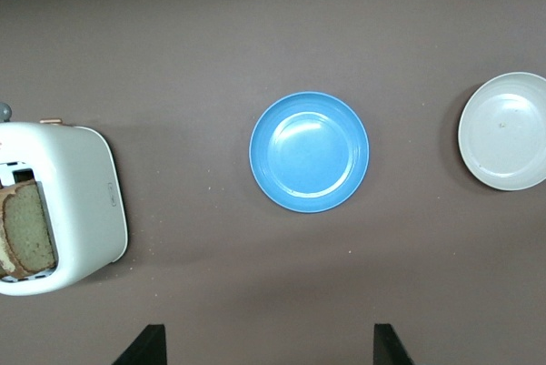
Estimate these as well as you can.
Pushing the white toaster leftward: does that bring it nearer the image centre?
no

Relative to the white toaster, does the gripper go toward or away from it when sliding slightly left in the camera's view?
toward

